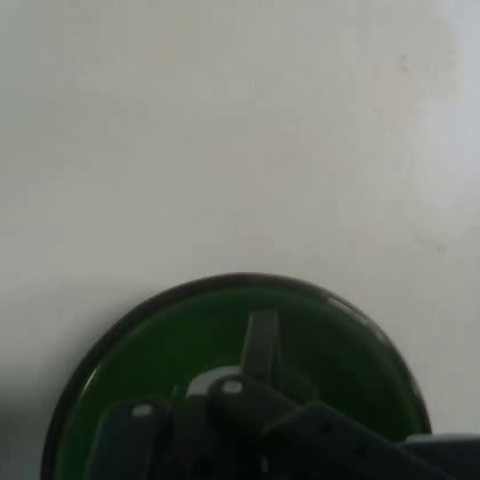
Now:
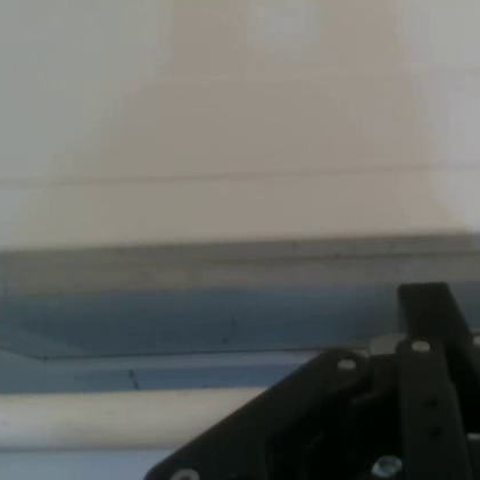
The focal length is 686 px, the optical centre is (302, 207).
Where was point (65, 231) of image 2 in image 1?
out of view
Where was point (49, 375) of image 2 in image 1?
out of view
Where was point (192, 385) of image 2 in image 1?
out of view
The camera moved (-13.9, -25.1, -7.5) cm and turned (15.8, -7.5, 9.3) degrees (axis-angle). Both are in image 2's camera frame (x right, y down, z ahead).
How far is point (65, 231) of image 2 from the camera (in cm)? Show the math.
Match in image 1: out of view, so can't triangulate
Depth ~ 20.3 cm
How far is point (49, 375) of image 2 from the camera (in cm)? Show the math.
Match in image 1: out of view, so can't triangulate
Depth ~ 47.2 cm
